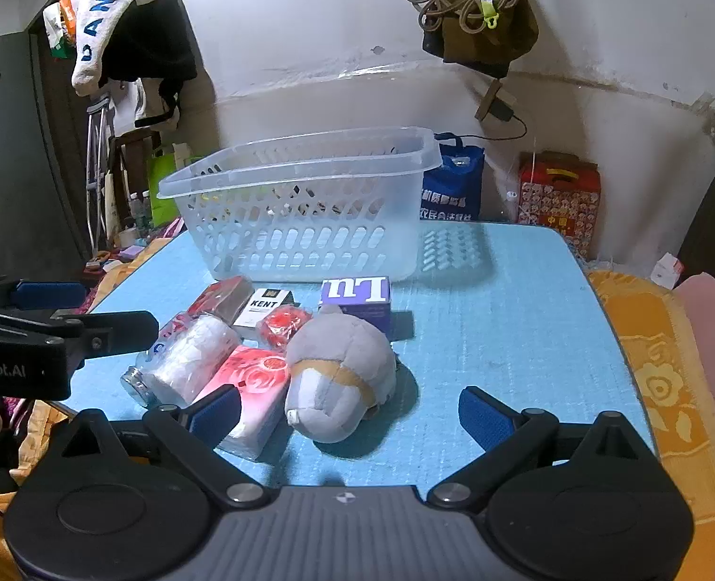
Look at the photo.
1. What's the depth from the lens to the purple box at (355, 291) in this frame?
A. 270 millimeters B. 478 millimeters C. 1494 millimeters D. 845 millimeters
A.
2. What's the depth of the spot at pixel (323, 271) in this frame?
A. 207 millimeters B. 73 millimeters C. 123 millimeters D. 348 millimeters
D.
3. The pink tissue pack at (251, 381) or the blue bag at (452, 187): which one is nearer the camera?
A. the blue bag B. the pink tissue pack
B.
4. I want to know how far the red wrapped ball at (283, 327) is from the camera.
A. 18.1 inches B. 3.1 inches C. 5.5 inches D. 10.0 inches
D.
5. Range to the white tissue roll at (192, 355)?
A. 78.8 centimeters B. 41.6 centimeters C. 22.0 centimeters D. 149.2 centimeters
C.
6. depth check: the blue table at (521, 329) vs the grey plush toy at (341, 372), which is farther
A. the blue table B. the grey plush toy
A.
